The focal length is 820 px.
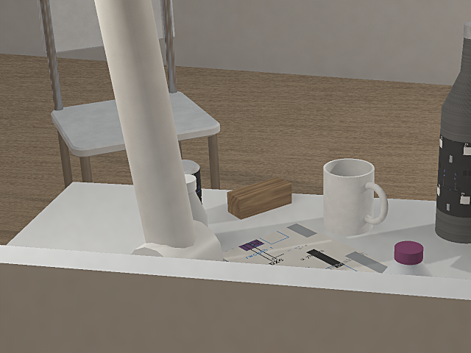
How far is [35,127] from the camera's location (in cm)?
391.7

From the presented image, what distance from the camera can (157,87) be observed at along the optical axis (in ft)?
2.67

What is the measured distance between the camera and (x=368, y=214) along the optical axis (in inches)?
46.76

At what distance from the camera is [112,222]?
1.27 meters

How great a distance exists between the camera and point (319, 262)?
111.8cm

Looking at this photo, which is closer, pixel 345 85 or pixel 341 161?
pixel 341 161

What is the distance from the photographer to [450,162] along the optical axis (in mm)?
1118

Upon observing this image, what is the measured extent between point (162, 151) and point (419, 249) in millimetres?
287

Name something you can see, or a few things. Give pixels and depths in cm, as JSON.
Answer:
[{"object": "block", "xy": [259, 198], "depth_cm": 126.3}]

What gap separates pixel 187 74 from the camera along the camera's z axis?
4676 mm

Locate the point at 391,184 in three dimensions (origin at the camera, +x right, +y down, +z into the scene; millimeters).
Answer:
(587, 32, 3093)

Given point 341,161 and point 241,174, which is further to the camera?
point 241,174

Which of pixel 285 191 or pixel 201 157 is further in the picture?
pixel 201 157

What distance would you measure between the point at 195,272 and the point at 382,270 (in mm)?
696

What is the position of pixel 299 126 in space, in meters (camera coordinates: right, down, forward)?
(0.291, -0.230, 3.764)

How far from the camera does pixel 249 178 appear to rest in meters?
3.22

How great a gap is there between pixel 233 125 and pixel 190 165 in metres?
2.72

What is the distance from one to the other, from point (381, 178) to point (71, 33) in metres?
1.31
